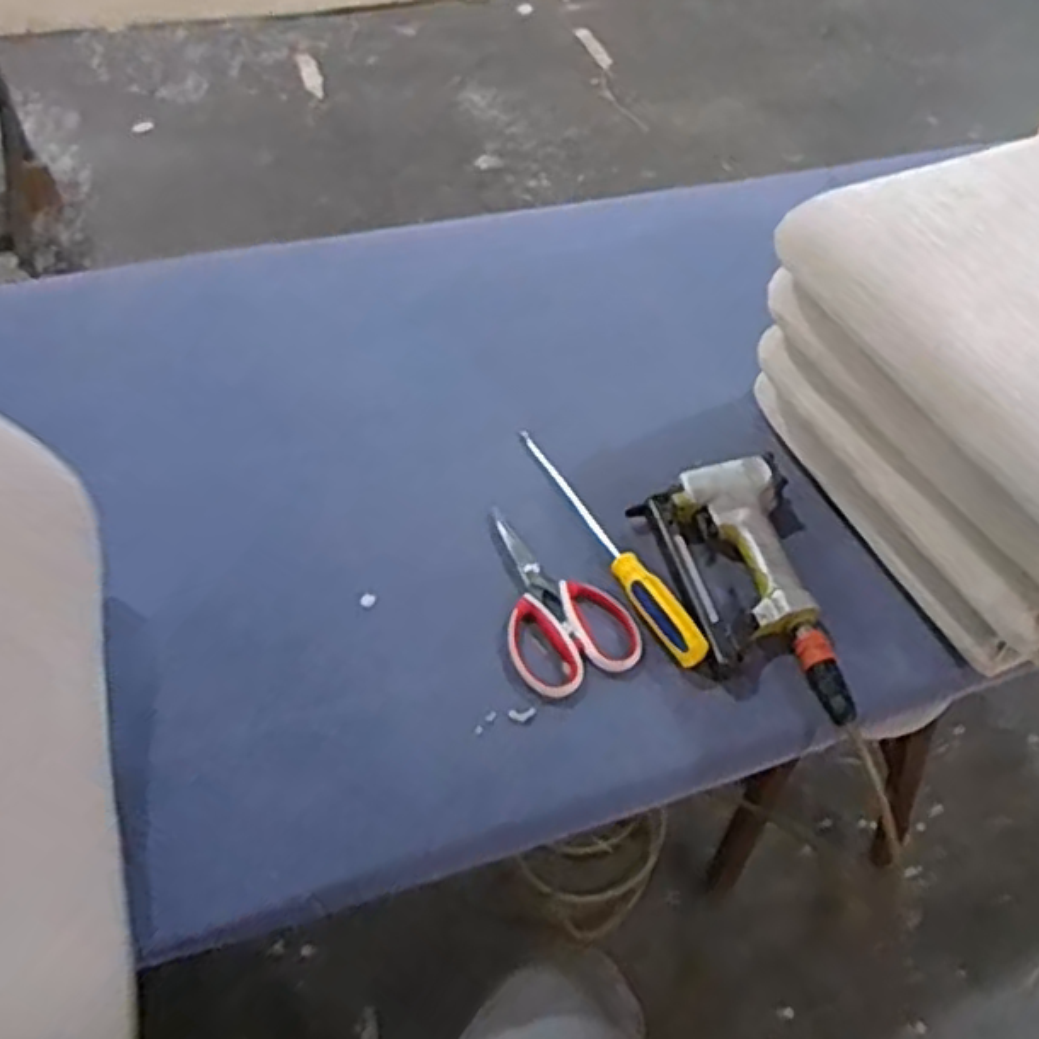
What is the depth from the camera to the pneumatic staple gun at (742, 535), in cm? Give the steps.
Opposite edges: (702, 465), (852, 730)
Real size parallel to the image plane ≈ 25.0 cm
Size in the image = √((852 − 702)² + (730 − 465)²) = 305 px
Focal length ≈ 950 px
Depth = focal length × real size ÷ size in the image = 950 × 25.0 ÷ 305 = 77.9 cm
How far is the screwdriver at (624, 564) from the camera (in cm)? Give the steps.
Opposite edges: (519, 436), (705, 660)
Real size parallel to the image plane ≈ 25.3 cm
Size in the image = √((705 − 519)² + (660 − 436)²) = 291 px
Depth = focal length × real size ÷ size in the image = 950 × 25.3 ÷ 291 = 82.6 cm
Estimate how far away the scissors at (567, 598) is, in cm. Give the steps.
Opposite edges: (487, 517), (641, 635)
Real size parallel to the image plane ≈ 16.0 cm
Size in the image = √((641 − 487)² + (635 − 517)²) = 194 px
Depth = focal length × real size ÷ size in the image = 950 × 16.0 ÷ 194 = 78.4 cm
